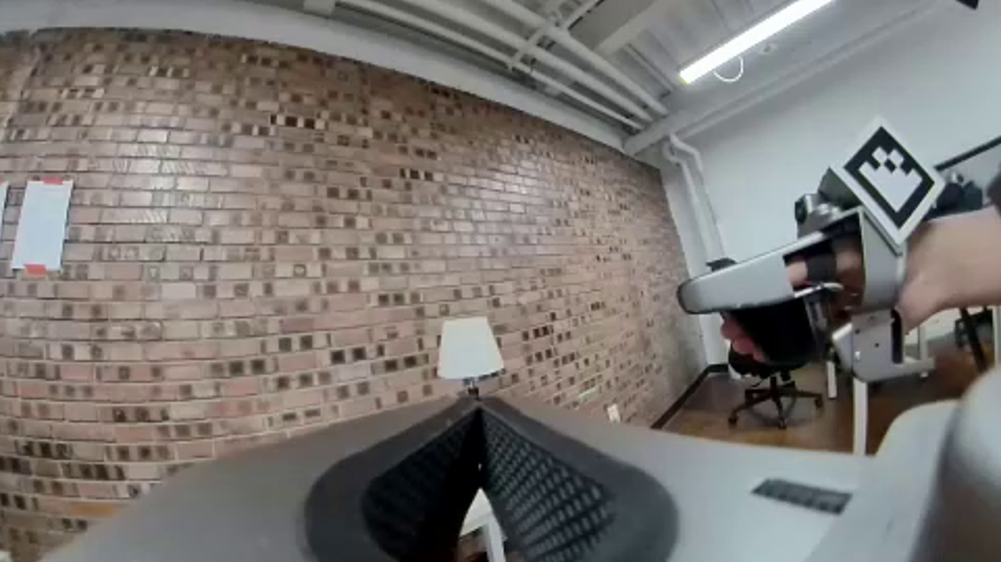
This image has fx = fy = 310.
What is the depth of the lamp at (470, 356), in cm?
93.0
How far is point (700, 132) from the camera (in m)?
2.502
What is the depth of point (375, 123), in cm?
127.3
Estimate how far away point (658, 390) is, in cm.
195.7
